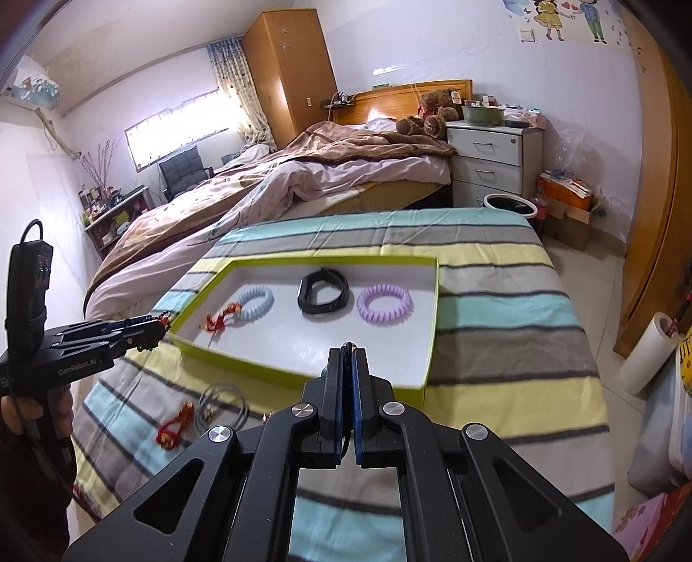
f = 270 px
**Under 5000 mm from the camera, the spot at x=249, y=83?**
Yep

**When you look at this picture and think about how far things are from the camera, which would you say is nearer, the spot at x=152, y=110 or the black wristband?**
The black wristband

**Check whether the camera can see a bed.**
Yep

